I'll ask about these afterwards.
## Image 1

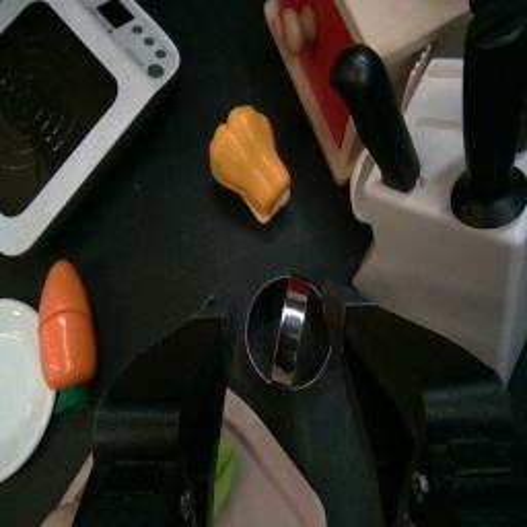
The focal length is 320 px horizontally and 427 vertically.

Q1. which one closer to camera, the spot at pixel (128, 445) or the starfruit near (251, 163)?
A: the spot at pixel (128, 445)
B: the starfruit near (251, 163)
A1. A

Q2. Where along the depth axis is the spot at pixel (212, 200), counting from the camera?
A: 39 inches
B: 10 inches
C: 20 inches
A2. B

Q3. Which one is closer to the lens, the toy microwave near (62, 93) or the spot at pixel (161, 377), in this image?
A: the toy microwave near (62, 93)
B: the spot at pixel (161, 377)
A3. B

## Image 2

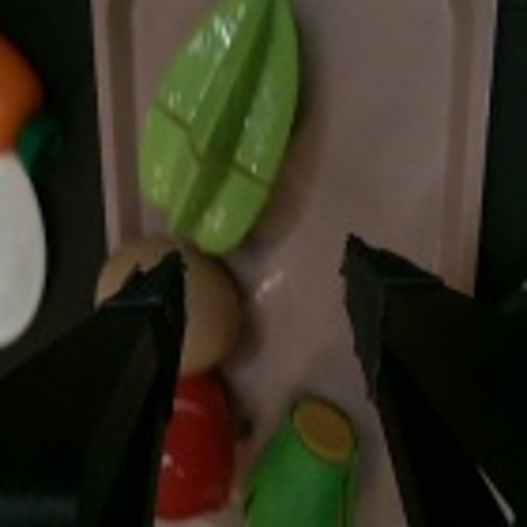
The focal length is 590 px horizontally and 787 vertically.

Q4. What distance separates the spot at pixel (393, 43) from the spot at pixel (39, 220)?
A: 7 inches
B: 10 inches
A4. A

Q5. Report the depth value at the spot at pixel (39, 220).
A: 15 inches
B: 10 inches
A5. B

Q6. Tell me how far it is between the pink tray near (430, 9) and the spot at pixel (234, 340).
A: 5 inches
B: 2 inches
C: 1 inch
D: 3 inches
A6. A

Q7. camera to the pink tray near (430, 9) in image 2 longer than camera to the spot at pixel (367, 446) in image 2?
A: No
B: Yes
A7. A

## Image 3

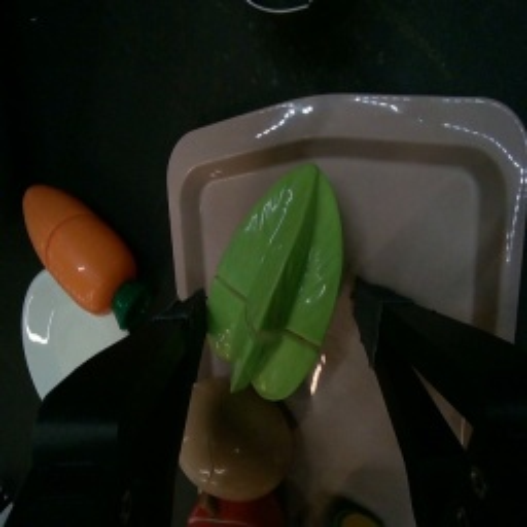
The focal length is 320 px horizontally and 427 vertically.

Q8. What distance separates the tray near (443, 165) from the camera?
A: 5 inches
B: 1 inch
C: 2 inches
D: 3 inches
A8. A

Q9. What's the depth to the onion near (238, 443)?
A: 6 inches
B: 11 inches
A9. A

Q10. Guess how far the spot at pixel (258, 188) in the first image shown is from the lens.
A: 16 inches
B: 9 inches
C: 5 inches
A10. B

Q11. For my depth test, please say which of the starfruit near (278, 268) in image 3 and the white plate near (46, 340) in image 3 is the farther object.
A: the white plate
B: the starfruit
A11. A

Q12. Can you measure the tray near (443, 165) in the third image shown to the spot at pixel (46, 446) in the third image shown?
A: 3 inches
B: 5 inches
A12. B

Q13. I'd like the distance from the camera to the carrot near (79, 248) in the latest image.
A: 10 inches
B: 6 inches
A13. B

